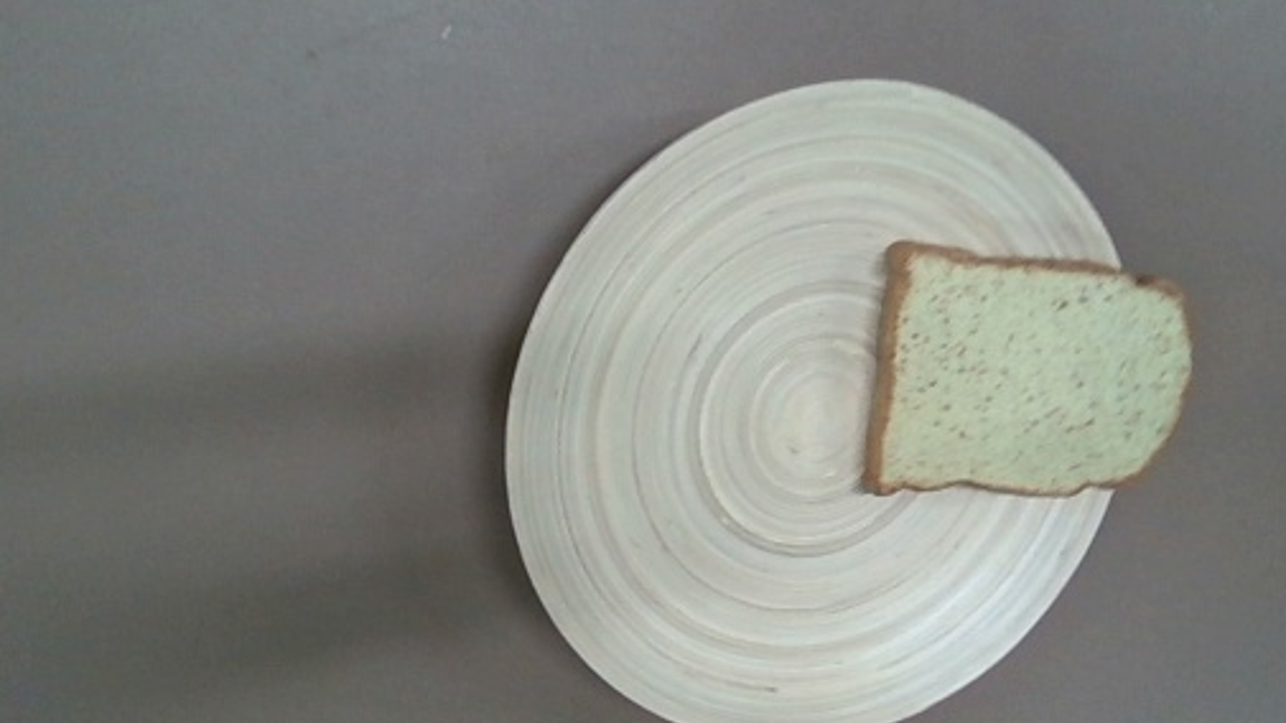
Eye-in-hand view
> Roughly where is the bread slice relative to the camera, in inches? Use x forward, y right, z down for the axes and give x, y, z.
17.5, 6.2, -0.2
